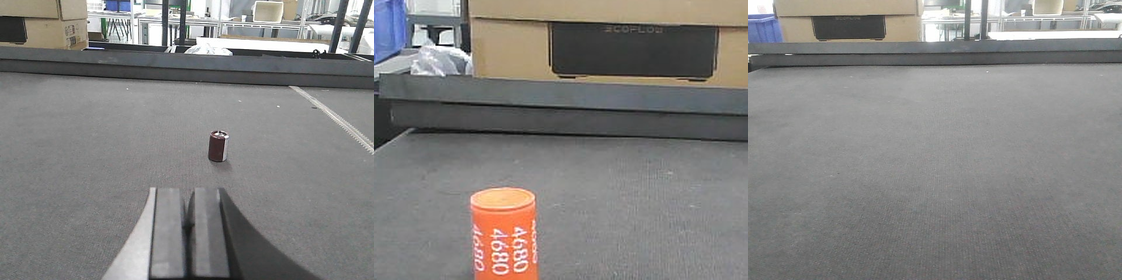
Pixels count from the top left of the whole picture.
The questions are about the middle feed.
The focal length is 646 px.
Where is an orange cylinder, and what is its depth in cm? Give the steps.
Location: (503, 248)
Endpoints: (472, 250), (536, 247)
Apparent size = sqrt((536 - 472)**2 + (250 - 247)**2) = 64 px
True size ~ 4.4 cm
Depth = focal length * true size / apparent size = 646 * 4.4 / 64 = 44.4 cm
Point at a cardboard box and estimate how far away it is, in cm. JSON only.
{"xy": [630, 3], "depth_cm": 89.5}
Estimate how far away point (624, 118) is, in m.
0.92
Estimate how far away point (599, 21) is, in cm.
90.2
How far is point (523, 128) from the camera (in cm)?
93.2
